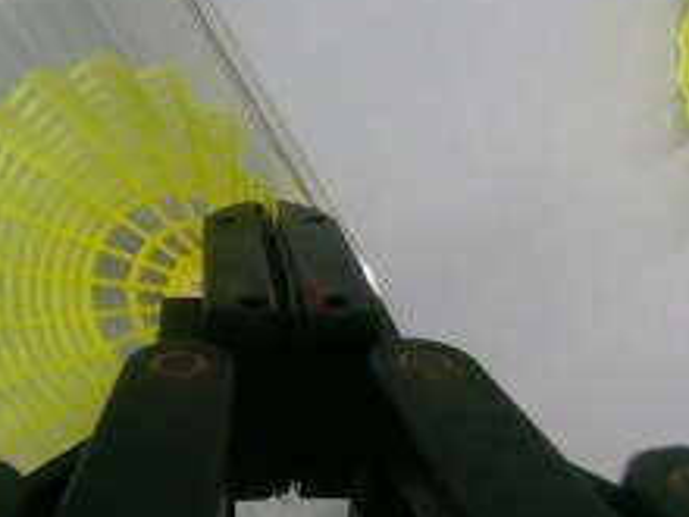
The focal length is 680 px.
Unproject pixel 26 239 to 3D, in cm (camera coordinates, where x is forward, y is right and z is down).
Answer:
(14.5, -7.2, -0.5)

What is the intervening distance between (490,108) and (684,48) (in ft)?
0.212

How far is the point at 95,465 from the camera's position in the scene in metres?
0.060

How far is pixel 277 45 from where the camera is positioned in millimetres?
175

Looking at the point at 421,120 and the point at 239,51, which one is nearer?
the point at 239,51

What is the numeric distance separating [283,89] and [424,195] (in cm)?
5.0

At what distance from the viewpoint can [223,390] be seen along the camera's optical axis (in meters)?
0.074

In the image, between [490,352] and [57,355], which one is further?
[490,352]

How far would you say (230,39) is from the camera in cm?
17.0

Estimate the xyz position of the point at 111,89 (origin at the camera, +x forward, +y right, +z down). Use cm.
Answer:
(15.6, -5.5, -4.0)

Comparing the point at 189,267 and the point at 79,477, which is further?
the point at 189,267

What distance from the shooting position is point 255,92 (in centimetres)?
17.4

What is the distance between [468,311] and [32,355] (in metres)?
0.123

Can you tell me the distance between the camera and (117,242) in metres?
0.153

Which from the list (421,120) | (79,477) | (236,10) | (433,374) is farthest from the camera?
(421,120)

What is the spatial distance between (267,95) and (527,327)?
0.106 meters

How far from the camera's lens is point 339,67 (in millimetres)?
182

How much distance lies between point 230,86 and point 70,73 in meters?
0.039

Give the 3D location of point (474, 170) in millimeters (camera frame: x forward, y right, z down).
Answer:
(202, 35, -24)

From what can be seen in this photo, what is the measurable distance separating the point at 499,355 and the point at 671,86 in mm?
94

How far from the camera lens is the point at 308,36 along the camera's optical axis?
17.8 centimetres

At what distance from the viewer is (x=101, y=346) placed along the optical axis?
15.3cm

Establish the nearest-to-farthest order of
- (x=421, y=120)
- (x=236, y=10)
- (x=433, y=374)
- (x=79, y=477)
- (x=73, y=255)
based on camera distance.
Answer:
(x=79, y=477), (x=433, y=374), (x=73, y=255), (x=236, y=10), (x=421, y=120)
